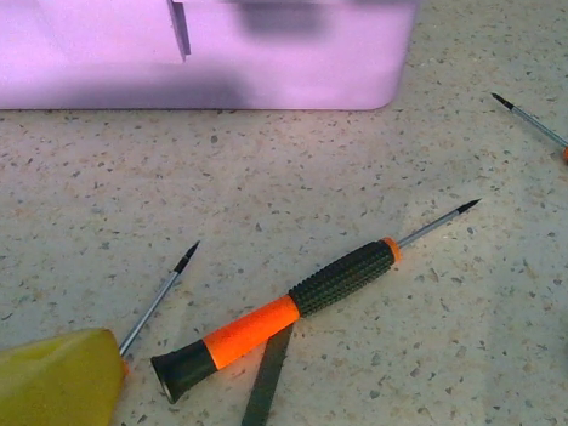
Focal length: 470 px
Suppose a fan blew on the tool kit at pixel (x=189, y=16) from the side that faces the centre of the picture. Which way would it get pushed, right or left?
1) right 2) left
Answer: 2
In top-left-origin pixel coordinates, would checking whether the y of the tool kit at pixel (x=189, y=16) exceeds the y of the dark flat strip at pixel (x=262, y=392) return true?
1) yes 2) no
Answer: 2
